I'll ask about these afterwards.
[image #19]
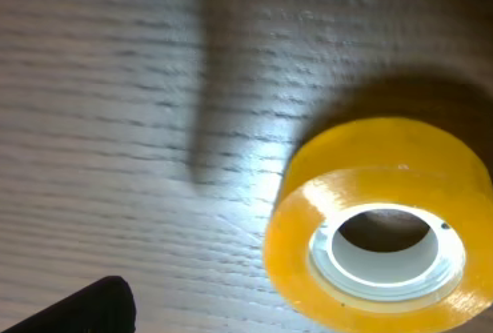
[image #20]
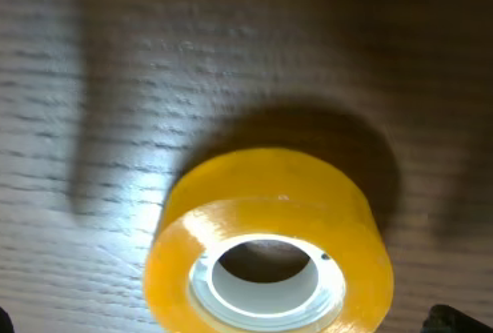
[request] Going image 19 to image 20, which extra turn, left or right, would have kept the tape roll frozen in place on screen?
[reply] Left.
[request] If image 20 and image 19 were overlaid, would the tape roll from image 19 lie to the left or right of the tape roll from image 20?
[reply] Right.
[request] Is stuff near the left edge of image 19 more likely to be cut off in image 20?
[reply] Yes.
